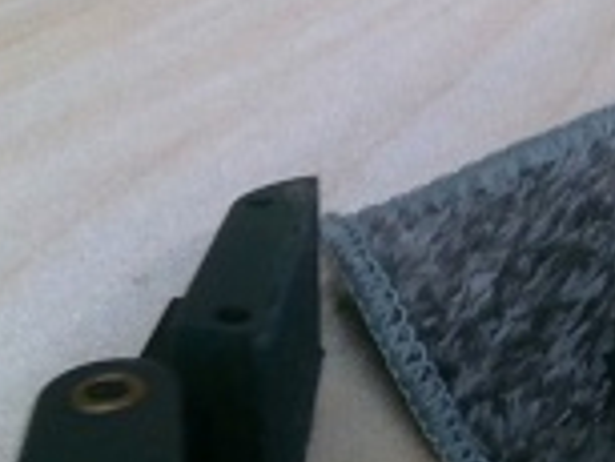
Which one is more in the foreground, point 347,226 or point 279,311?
point 279,311

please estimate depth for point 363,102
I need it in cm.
12.7

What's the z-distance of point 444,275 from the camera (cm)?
9.6

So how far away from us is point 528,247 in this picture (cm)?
9.7

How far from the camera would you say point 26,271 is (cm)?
11.8

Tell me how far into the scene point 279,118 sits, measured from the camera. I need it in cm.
12.6

